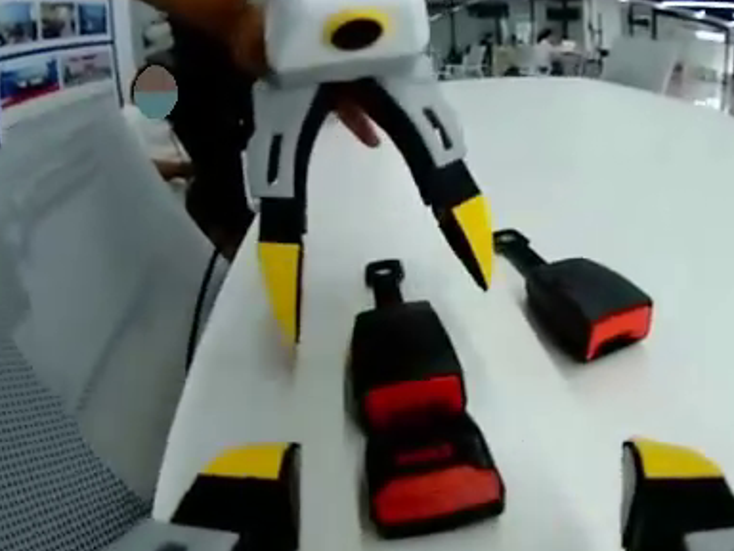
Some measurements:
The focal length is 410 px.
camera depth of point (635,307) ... 18 cm
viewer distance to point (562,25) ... 480 cm
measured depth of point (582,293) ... 20 cm
